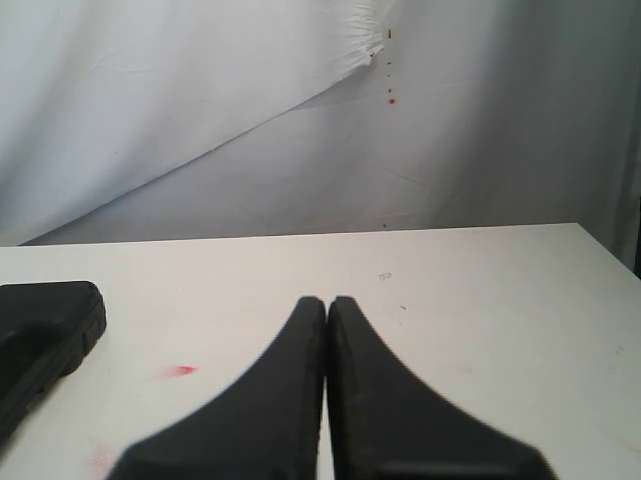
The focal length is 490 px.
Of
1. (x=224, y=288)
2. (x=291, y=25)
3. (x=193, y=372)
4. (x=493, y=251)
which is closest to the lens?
(x=193, y=372)

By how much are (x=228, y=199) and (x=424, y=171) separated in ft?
1.252

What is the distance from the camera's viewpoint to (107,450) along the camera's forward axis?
378 millimetres

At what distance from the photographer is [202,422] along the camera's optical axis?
0.063 m

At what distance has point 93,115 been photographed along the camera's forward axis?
0.869 meters

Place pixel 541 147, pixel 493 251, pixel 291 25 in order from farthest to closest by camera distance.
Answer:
1. pixel 541 147
2. pixel 291 25
3. pixel 493 251

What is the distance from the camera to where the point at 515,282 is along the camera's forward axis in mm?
570

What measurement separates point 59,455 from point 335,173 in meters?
0.669

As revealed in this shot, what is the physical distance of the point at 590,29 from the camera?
841 mm

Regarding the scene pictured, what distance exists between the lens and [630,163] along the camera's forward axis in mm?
931

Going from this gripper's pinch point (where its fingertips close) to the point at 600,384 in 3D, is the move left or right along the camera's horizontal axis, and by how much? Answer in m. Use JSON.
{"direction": "right", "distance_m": 0.236}

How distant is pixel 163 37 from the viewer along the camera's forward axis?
2.697 feet

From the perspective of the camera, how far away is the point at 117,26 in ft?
2.655

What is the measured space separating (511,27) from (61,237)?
91.6cm

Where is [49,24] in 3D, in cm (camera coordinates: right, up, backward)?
(-42.9, 31.1, -79.3)

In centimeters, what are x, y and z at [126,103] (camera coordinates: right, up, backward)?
(-33.5, 20.2, -86.5)

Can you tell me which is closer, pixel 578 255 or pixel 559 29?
pixel 578 255

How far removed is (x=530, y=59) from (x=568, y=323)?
21.24 inches

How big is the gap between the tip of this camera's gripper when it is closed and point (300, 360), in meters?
0.037

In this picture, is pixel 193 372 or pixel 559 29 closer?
pixel 193 372

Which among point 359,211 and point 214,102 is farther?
point 359,211

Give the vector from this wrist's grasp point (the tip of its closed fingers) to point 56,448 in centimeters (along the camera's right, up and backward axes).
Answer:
(-20.2, -14.2, -26.0)

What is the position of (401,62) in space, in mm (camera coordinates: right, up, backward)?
(142, 274, -863)

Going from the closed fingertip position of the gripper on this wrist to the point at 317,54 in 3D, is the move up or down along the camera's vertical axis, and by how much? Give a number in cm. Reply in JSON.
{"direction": "up", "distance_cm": 31.7}

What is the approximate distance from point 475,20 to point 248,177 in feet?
1.586

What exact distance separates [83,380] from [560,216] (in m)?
0.883

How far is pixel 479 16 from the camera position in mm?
833
